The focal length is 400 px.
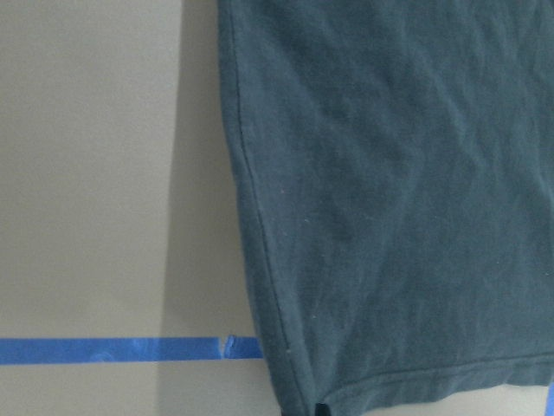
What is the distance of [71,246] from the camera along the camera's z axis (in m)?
0.15

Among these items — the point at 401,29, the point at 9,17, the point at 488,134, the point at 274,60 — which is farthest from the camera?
the point at 488,134

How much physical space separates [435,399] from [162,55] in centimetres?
22.6

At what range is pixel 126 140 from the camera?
0.15 m

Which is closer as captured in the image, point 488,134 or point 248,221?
point 248,221

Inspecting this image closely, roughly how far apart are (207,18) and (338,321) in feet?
0.48

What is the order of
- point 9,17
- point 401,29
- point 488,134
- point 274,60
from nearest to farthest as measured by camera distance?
point 9,17, point 274,60, point 401,29, point 488,134

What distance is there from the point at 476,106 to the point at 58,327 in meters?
0.22

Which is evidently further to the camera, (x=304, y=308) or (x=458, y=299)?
(x=458, y=299)

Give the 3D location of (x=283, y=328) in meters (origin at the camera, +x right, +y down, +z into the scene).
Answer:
(0.002, 0.049, 0.166)

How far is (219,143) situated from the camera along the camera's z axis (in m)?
0.17

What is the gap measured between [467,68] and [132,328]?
205mm

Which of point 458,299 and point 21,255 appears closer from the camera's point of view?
point 21,255

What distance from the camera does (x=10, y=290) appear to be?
5.65 inches

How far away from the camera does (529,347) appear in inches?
9.95

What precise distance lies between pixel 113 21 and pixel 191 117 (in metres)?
0.04

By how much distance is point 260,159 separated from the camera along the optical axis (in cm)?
17.3

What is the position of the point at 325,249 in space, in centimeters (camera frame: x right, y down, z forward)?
(2.3, 1.8, 18.9)

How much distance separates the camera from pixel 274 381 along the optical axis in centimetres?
16.5

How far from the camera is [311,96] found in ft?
0.59

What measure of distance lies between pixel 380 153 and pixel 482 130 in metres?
0.07

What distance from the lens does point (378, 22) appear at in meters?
0.19

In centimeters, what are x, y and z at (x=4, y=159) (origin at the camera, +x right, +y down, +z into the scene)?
(-9.5, -1.8, 14.0)
